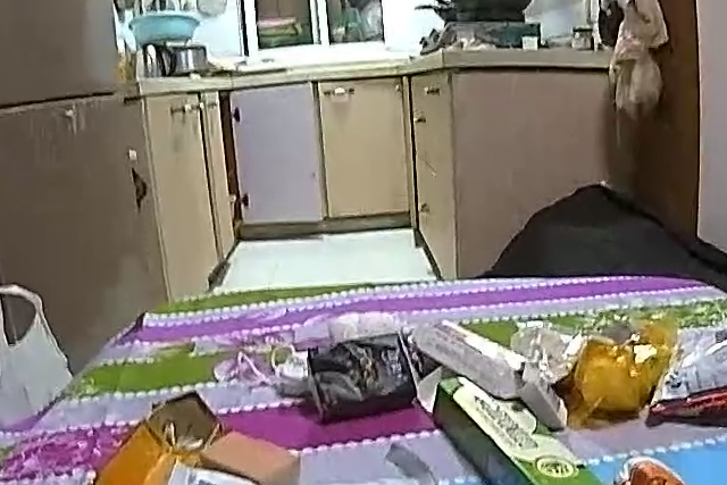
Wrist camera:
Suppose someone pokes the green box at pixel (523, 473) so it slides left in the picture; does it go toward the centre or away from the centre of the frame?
toward the centre
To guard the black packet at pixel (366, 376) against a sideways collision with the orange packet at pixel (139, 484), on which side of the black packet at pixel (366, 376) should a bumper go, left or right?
left
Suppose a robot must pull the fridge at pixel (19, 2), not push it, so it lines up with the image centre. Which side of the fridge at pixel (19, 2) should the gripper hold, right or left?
right
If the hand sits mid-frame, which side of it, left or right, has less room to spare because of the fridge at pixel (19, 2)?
left
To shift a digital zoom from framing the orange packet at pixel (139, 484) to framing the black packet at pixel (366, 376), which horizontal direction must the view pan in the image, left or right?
right
